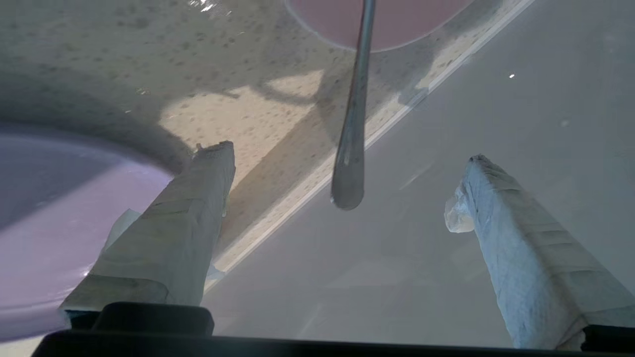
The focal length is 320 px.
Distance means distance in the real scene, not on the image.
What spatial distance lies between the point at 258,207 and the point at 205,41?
0.118 metres

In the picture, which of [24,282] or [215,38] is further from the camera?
[24,282]

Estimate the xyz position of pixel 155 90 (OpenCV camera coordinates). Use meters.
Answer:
(-0.086, -0.048, 0.169)

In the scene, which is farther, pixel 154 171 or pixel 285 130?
pixel 285 130

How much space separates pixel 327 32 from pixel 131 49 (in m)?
0.095

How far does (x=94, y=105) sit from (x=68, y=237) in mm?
108

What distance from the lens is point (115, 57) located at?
150 millimetres

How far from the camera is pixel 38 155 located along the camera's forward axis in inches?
6.45

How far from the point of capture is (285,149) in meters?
0.229

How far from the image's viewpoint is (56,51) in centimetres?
14.1

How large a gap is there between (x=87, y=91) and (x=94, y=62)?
0.017 meters

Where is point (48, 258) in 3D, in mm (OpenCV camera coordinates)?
(-190, 54, 223)

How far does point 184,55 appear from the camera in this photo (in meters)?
0.161

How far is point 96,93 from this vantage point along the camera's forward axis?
159 mm

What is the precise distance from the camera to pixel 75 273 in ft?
0.802

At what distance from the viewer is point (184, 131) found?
0.633 ft
